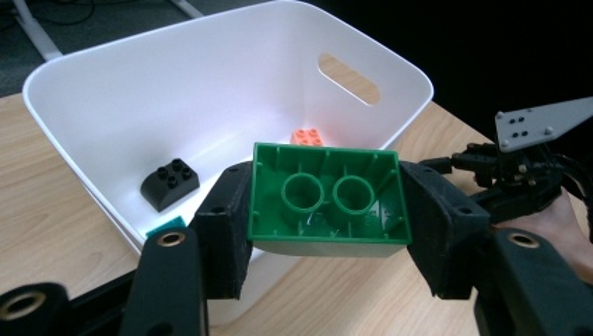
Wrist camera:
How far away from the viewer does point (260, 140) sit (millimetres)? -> Close to 371 millimeters.
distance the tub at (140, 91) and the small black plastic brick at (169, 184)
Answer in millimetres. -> 87 millimeters
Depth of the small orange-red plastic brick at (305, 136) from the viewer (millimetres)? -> The camera is 364 millimeters from the small orange-red plastic brick at (305, 136).
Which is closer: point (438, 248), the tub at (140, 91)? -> The nearer one is point (438, 248).
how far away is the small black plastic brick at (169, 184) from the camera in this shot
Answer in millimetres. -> 284 millimeters from the camera.
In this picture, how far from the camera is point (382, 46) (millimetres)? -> Its depth is about 281 millimeters.
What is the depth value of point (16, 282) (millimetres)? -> Depth: 236 millimeters.
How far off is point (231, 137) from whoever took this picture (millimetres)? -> 359 millimeters, roughly.
